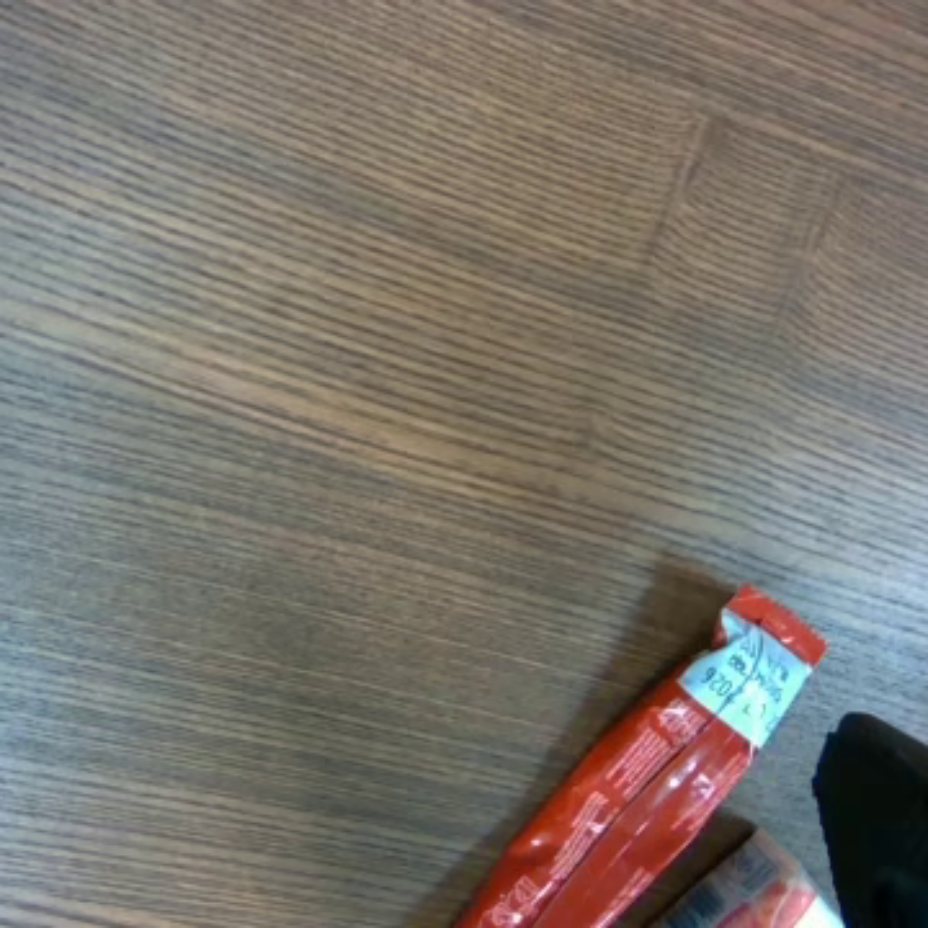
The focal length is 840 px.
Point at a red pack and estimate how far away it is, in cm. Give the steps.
Location: (617, 823)
Opposite edges: (595, 744), (697, 831)
Span in the image = √((697 − 595)² + (831 − 744)²) = 134 px
Actual span ≈ 3.1 cm
Depth = focal length × actual span ÷ span in the image = 840 × 3.1 ÷ 134 = 19.4 cm
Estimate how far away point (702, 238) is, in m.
0.20
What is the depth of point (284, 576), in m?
0.19
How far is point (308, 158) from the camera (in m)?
0.18
